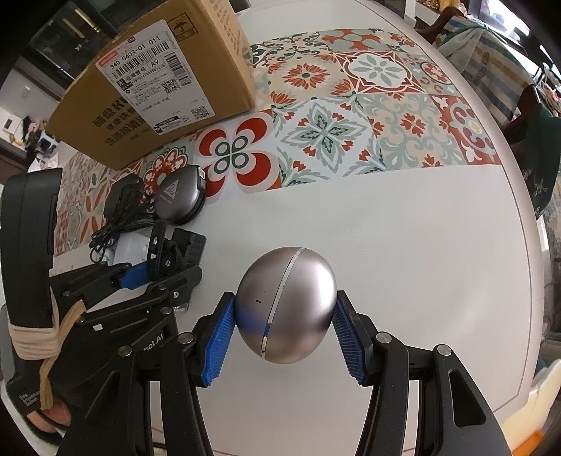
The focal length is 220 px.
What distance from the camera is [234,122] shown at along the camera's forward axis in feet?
0.669

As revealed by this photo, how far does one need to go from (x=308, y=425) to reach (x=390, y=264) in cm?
15.3

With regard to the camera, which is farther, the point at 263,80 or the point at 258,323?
the point at 263,80

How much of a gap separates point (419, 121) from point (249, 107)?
175 millimetres

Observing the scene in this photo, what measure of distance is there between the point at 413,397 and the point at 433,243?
130 mm

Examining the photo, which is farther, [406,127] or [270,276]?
[406,127]

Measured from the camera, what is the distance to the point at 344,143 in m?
0.172

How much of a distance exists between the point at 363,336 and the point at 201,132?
246 mm

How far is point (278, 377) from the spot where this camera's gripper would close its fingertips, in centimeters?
7.4

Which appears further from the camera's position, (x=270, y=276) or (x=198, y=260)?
(x=198, y=260)

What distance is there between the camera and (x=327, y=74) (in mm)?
193

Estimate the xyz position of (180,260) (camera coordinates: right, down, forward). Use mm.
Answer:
(-84, 15, 162)

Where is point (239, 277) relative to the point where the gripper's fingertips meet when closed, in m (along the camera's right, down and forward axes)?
(-0.037, -0.008, 0.041)

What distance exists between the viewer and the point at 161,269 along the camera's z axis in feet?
0.505

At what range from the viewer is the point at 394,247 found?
0.148 metres

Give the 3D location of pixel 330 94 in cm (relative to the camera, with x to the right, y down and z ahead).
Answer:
(4.9, -15.4, 18.5)

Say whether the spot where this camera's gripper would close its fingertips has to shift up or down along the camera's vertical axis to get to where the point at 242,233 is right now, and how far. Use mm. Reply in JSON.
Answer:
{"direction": "up", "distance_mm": 43}

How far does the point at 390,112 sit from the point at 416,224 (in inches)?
4.59

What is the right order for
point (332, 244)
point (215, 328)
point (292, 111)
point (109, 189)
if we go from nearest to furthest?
point (215, 328), point (332, 244), point (292, 111), point (109, 189)

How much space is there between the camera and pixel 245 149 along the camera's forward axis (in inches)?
7.60

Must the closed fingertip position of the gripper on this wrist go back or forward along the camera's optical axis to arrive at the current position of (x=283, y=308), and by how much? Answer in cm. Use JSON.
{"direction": "back", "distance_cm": 3.4}

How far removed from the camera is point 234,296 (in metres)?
0.112

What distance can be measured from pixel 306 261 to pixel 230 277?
9.0 centimetres

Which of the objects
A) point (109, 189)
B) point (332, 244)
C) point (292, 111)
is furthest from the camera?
point (109, 189)

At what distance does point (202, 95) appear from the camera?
0.161 meters

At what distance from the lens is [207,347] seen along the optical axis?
0.072m

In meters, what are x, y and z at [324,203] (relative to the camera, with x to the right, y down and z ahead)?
(0.032, -0.030, 0.166)
